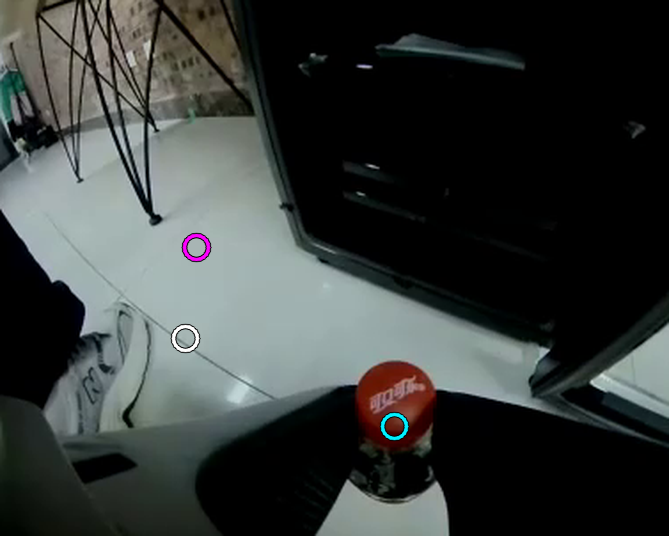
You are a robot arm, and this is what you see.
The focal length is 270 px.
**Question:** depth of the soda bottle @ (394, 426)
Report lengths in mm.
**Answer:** 89

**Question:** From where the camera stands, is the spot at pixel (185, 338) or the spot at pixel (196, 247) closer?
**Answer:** spot at pixel (185, 338)

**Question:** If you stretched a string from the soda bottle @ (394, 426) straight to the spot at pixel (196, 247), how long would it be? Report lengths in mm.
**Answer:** 538

